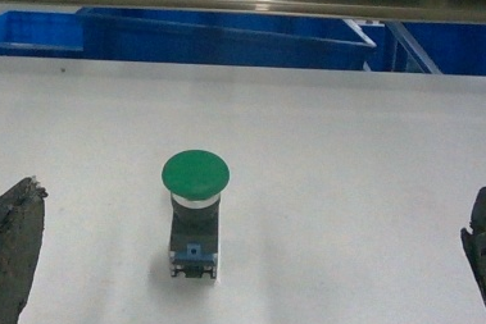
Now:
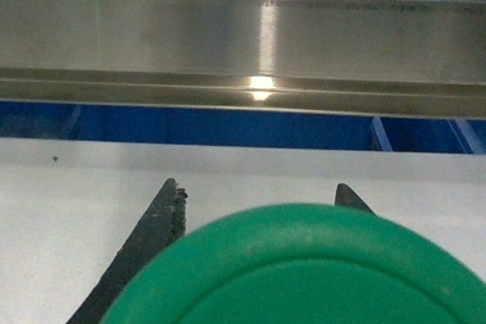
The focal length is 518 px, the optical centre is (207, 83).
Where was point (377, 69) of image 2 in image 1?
out of view
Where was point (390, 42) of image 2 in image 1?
out of view
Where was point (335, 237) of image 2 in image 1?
on the gripper
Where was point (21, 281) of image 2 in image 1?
[32, 148]
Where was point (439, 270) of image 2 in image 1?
on the gripper
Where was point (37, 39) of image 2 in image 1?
out of view
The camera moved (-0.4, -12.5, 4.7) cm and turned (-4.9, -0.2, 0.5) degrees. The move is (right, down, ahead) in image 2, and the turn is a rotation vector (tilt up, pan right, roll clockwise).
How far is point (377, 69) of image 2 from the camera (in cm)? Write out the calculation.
In image 1: out of view, so can't triangulate
Depth ≈ 38.5 cm
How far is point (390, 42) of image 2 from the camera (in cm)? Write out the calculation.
In image 1: out of view, so can't triangulate
Depth ≈ 37.5 cm
